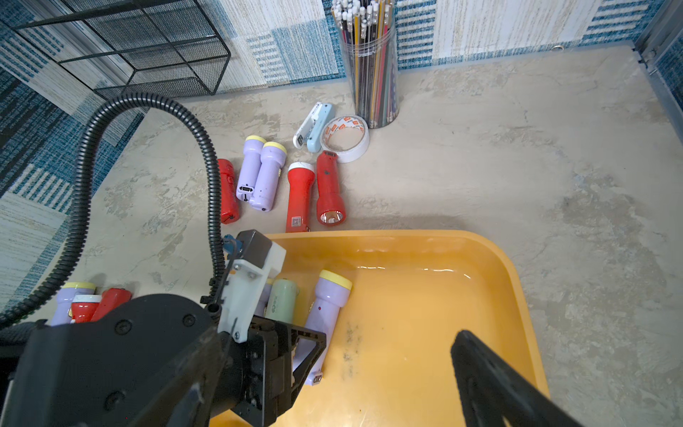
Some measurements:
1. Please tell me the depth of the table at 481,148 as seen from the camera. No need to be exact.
The camera is 15 in from the table at 481,148.
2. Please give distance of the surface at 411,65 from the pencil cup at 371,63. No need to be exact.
That's roughly 9 in.
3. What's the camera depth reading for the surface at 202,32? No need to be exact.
Roughly 22 in.
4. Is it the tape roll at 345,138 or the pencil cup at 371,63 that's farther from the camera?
The tape roll sits farther back.
